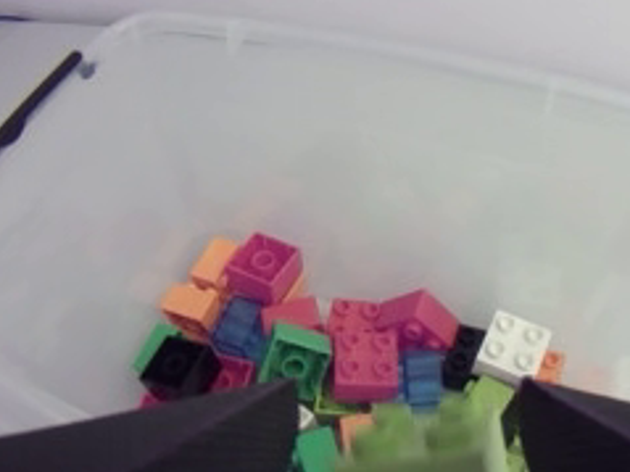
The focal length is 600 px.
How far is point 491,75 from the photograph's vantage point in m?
0.216

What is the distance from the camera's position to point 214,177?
33.1 centimetres

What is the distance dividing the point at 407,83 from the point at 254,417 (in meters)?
0.177

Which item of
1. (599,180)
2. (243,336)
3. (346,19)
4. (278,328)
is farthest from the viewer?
(346,19)

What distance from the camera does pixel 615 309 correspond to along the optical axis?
0.250 metres

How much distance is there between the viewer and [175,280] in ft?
1.181

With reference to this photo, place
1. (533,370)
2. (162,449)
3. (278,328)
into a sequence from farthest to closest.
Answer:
(278,328) > (533,370) > (162,449)

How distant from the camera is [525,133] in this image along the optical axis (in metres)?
0.224

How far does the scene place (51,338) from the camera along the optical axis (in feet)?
0.902

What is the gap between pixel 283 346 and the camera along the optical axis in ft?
1.004

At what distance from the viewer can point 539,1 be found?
0.418 meters

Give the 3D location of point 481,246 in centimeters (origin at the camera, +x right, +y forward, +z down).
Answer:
(7.9, 27.8, 0.5)

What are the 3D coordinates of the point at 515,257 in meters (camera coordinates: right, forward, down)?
(0.094, 0.273, 0.010)

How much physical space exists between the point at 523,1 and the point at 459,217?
251 mm

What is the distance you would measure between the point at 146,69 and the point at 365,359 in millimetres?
182

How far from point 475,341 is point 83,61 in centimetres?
24.5

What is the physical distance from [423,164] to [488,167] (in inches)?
1.19

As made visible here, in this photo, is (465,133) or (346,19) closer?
(465,133)

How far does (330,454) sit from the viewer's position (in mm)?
277

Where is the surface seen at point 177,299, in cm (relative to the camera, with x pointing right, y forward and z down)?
(-8.1, 34.6, 3.7)

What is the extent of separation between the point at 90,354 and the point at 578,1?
41.3 cm

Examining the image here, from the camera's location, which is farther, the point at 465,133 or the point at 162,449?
the point at 465,133

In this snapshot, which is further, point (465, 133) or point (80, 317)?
point (80, 317)
